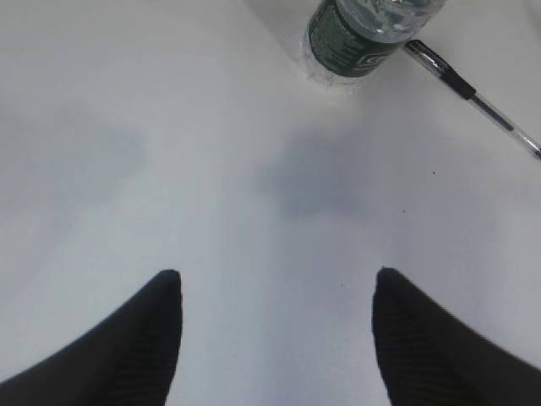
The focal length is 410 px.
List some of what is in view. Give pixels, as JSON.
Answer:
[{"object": "water bottle", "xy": [368, 35]}]

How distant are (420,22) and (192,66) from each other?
0.519 feet

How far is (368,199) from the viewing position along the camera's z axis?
31.9cm

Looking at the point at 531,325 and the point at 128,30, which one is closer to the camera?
the point at 128,30

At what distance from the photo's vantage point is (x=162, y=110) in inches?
11.74

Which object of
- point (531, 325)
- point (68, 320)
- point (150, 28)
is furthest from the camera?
point (531, 325)

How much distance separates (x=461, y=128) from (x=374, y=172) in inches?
3.33

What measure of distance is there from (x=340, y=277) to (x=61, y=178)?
0.207 metres

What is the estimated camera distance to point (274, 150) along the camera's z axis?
31.0 centimetres

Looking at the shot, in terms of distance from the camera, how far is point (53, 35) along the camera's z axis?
290 mm

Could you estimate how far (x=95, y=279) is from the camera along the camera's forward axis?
278mm

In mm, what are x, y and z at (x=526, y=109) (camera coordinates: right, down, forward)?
(215, -67, 352)

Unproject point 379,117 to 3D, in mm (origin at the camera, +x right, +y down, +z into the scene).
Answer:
(86, -57, 328)

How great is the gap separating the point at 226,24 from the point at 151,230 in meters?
0.161

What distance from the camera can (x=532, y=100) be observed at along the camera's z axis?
35.4cm

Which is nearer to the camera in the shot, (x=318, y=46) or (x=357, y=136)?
(x=318, y=46)

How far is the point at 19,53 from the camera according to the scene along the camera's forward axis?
285mm

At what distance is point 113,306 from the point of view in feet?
0.915
